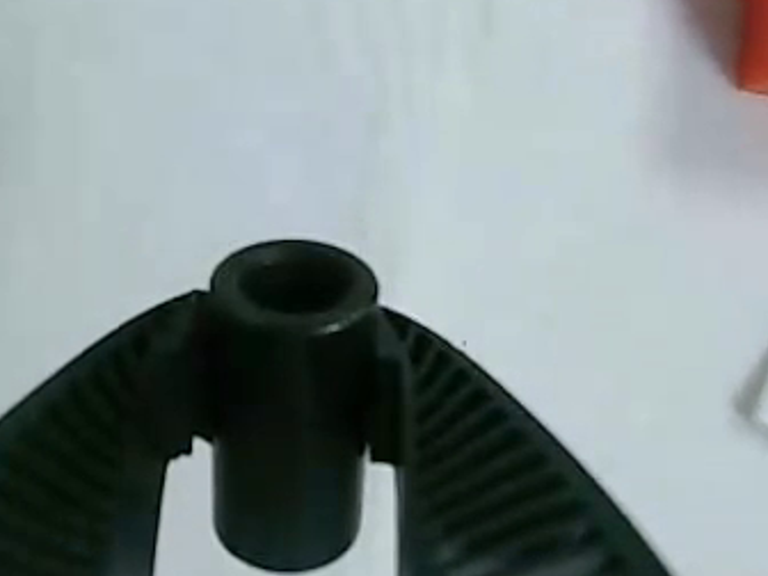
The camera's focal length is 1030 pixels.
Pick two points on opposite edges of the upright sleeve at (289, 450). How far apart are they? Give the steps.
True size ≈ 4.3 cm
Opposite edges: (289, 241), (289, 572)
Size in the image = 572 − 241 = 331 px
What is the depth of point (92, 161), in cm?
23.3
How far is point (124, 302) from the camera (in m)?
0.231
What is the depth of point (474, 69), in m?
0.253
